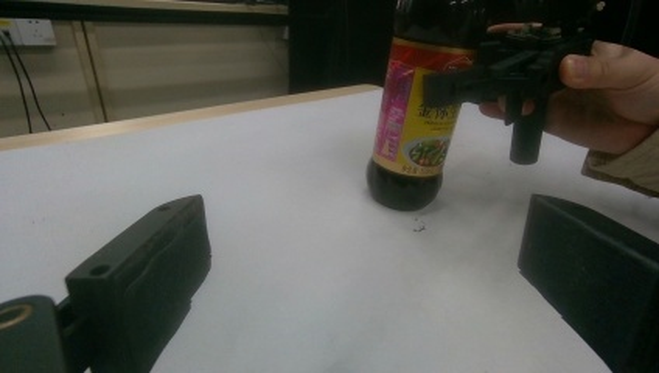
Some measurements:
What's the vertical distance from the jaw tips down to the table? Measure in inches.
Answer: 3.6 inches
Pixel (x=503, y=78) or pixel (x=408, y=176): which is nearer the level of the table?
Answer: pixel (x=408, y=176)
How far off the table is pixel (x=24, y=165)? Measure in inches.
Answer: 0.0 inches
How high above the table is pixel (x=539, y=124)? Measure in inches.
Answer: 3.1 inches
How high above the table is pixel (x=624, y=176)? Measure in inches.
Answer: 1.9 inches
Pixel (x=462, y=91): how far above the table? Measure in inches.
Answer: 4.2 inches
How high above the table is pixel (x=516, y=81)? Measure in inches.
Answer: 4.6 inches
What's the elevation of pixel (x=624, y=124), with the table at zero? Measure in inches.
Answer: 3.5 inches
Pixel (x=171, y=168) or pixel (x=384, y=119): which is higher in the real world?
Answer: pixel (x=384, y=119)
